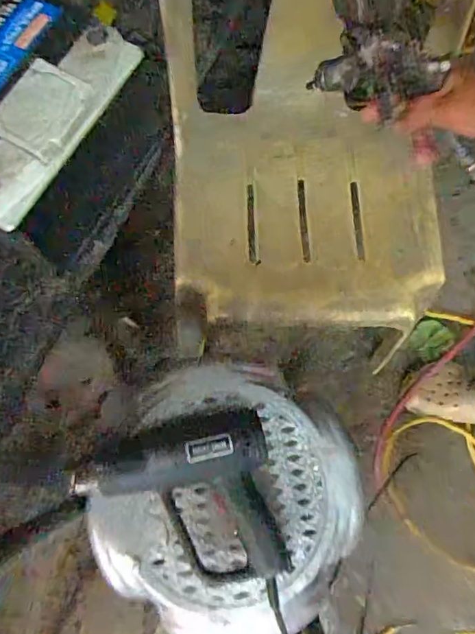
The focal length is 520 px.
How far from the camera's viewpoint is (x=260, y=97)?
81.3cm

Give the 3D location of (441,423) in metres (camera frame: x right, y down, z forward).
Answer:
(0.412, 0.213, 1.075)

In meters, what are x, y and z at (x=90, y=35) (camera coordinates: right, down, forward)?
(-0.165, -0.314, 0.573)

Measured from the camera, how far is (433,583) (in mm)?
1032

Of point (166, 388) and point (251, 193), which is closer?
point (166, 388)

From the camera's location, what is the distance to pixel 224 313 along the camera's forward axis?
0.74 metres

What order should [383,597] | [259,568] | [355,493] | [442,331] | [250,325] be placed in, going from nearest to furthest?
[259,568], [355,493], [250,325], [383,597], [442,331]

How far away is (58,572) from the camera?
104.1 centimetres

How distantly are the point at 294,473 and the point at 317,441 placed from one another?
0.155 feet

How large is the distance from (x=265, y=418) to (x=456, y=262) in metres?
0.76

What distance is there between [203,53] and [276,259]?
340 mm

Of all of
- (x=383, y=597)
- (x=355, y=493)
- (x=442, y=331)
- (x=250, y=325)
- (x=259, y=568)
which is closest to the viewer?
(x=259, y=568)

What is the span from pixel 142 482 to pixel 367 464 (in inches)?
23.67

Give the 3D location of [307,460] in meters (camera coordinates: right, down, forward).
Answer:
(0.084, 0.173, 0.641)

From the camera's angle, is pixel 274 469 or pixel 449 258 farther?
pixel 449 258

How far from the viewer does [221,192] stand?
783 millimetres

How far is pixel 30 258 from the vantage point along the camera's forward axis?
73.6 cm

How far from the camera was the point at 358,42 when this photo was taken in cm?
48.8

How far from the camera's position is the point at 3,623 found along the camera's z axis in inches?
38.44

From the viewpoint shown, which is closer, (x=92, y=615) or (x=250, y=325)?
(x=250, y=325)

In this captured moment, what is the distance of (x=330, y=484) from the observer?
63.3 cm

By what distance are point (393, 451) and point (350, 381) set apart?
0.516 feet

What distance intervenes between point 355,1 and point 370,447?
2.682ft
